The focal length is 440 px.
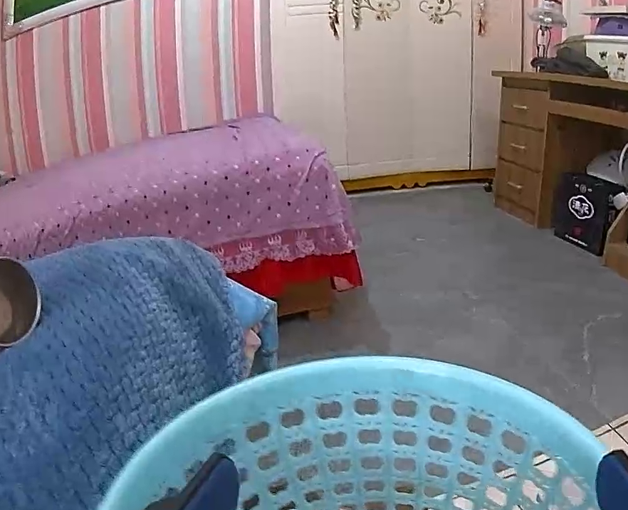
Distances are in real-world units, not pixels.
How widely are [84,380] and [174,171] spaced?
0.892m

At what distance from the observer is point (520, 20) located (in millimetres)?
2380

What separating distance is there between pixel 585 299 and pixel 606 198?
54.6 cm

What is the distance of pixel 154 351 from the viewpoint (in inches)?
13.46

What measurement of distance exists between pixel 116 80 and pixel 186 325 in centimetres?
286.0

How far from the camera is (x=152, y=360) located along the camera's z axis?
33.3 cm

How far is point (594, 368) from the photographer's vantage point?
0.922 metres

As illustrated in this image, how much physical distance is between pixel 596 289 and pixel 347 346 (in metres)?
0.904

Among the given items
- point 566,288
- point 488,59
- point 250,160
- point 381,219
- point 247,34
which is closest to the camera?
point 250,160

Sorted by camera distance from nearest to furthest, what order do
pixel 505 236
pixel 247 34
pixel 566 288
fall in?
pixel 566 288, pixel 505 236, pixel 247 34

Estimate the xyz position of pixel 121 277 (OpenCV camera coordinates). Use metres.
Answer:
(-0.197, 0.015, 0.416)

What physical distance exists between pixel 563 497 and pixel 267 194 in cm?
97.7

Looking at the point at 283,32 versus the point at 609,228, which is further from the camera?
the point at 283,32

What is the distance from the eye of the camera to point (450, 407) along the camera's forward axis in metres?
0.236

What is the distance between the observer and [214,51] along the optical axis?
8.935 ft

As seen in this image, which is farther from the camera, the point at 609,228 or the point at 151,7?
the point at 151,7

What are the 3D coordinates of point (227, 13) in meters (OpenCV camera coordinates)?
(-0.668, -1.644, 2.642)

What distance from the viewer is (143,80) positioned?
2.686m

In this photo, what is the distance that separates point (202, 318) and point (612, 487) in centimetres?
42.1

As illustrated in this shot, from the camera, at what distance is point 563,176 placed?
173.0 cm

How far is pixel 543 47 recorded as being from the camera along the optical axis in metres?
2.062

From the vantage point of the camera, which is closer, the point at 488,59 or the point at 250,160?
the point at 250,160

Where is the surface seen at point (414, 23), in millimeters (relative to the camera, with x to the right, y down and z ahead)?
(508, -1397, 2302)
